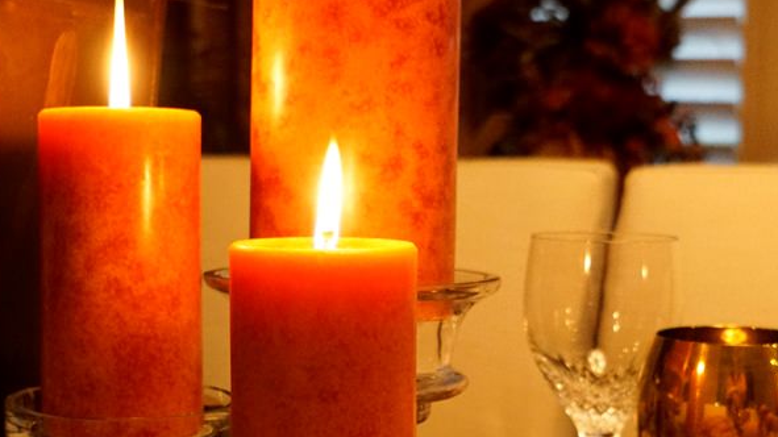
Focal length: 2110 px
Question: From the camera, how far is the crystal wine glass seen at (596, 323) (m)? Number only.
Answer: 1.14

